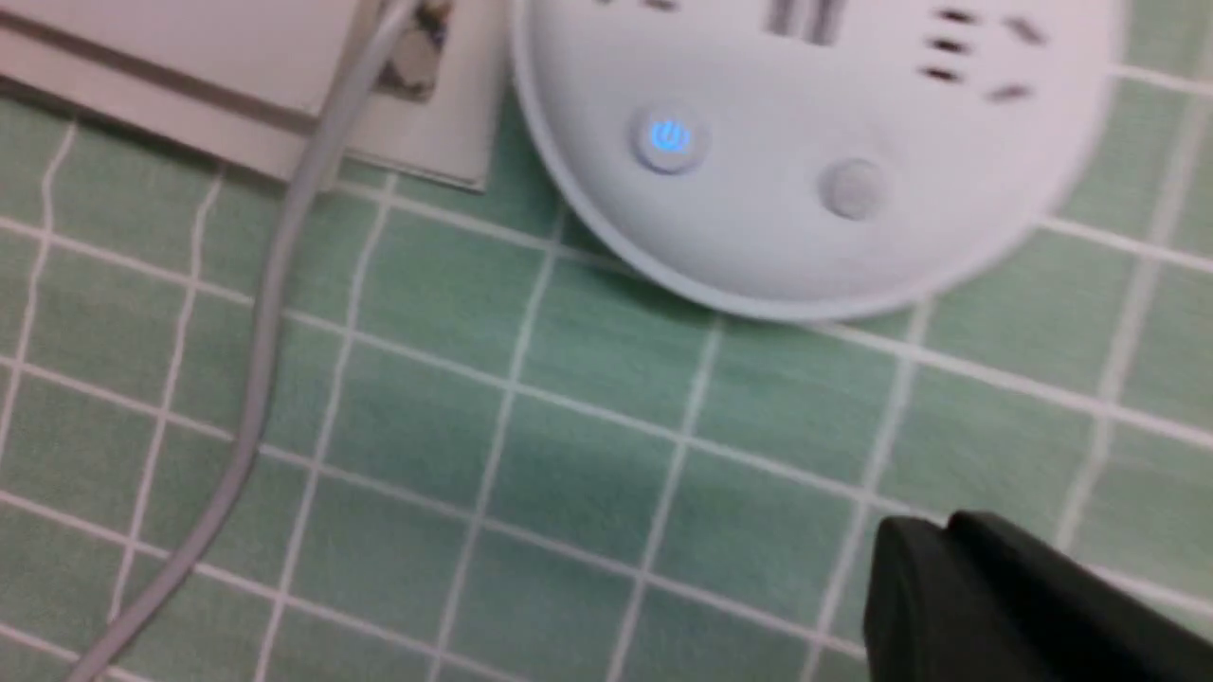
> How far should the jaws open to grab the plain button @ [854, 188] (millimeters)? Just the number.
14
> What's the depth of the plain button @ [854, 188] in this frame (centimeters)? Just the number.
19.0
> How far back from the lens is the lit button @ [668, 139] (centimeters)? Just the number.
19.4
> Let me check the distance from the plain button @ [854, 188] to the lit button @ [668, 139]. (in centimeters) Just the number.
4.3
